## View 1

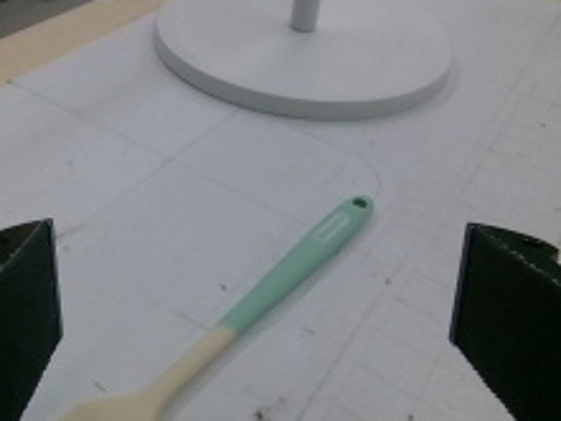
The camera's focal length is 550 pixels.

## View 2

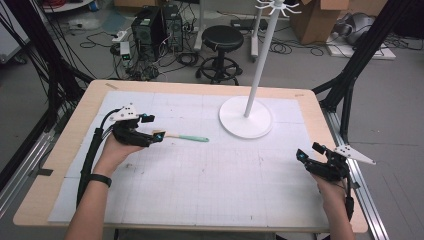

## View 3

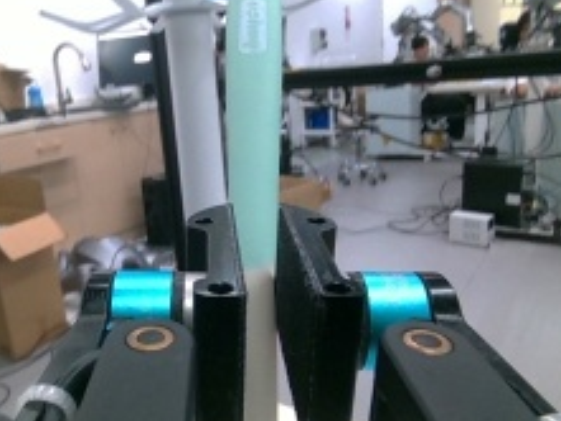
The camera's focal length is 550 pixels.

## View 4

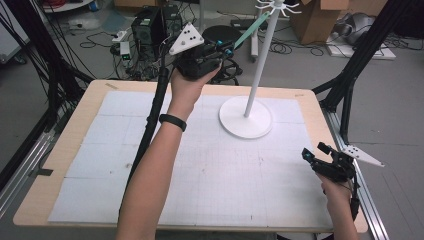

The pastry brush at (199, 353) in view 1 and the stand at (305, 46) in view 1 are 9.8 inches apart.
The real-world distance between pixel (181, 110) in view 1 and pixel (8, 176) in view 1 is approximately 4.2 inches.
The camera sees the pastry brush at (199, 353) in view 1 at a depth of 7.7 inches.
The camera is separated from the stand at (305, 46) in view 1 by 14.9 inches.
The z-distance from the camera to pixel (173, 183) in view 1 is 10.6 inches.
